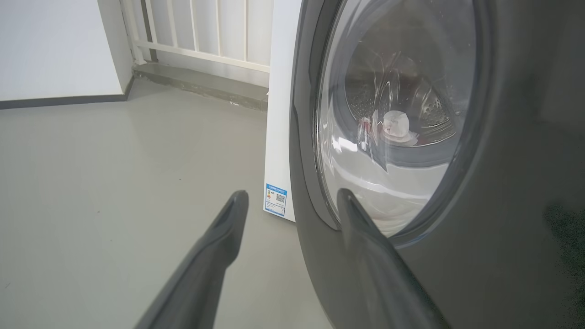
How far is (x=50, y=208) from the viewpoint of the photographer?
2.261 ft

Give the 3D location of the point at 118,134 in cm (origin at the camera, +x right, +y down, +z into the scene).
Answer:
(-84.5, -20.5, 104.9)

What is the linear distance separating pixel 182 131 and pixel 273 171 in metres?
0.728

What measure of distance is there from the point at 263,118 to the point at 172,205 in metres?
0.733

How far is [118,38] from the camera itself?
4.293ft

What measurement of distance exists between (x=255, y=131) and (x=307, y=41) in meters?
0.820

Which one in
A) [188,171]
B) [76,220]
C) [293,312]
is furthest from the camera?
[188,171]

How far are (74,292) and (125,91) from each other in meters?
1.320

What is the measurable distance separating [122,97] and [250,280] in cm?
143.5

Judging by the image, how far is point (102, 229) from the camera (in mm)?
653

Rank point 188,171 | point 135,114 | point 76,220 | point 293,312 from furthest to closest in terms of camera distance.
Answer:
point 135,114 → point 188,171 → point 76,220 → point 293,312

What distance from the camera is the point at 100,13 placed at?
1123mm

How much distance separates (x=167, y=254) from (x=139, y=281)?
90mm

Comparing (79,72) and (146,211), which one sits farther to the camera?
(79,72)

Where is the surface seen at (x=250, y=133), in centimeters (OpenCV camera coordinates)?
(-22.1, -22.2, 115.1)

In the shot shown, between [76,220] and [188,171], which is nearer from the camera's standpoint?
[76,220]

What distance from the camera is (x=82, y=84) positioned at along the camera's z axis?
124.3 cm

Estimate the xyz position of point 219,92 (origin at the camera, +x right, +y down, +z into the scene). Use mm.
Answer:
(-461, -529, 1385)

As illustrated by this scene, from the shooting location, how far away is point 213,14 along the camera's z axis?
1.258 m

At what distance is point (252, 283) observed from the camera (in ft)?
1.870

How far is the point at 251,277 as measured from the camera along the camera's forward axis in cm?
58.4

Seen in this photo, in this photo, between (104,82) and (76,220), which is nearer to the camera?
(76,220)

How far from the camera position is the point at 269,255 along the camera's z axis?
0.641 m
